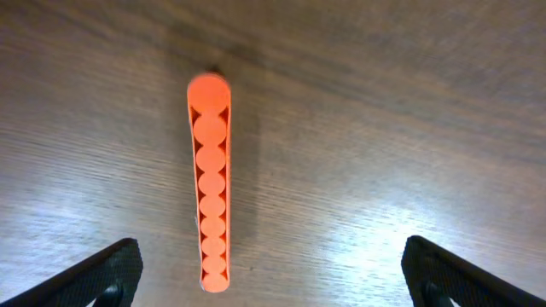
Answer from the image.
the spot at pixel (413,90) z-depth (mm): 152
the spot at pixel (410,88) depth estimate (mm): 151
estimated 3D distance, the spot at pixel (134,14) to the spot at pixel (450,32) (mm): 158
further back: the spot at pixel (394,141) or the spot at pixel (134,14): spot at pixel (394,141)
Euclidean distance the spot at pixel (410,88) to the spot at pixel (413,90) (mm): 2
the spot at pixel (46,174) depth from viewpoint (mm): 152
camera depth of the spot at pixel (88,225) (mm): 166
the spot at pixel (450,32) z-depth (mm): 143
